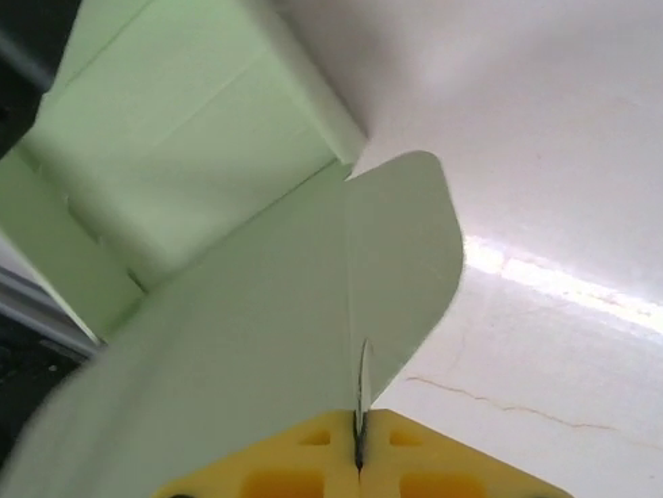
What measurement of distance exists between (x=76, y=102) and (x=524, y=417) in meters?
0.267

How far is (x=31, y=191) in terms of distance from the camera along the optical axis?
0.904 feet

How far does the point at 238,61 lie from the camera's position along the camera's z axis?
23.6 cm

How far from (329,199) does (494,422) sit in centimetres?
13.9

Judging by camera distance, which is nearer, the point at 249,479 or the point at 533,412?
the point at 249,479

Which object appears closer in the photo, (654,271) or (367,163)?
(654,271)

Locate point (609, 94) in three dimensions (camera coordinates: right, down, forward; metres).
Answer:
(0.097, -0.054, 0.180)

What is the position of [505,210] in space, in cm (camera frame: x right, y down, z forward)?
(7.1, -1.6, 21.3)

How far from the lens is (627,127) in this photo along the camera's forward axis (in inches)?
7.14

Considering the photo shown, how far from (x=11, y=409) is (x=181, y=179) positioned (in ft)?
0.702

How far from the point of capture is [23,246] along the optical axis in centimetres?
25.4

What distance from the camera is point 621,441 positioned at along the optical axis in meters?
0.231

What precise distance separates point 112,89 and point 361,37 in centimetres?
12.8

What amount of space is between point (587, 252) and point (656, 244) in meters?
0.024

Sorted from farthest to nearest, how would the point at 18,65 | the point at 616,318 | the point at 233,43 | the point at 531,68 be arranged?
the point at 233,43
the point at 616,318
the point at 531,68
the point at 18,65

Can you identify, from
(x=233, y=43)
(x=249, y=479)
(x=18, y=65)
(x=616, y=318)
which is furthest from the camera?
(x=233, y=43)

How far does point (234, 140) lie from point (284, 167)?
28 mm

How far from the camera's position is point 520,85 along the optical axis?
0.192 metres

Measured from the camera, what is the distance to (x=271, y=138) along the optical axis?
245 mm

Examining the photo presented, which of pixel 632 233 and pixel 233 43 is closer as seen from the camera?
pixel 632 233

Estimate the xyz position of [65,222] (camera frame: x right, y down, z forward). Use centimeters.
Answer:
(-13.9, -1.4, 28.2)

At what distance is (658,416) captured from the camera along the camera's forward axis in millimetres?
219

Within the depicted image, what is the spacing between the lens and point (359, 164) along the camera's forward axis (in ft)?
0.757
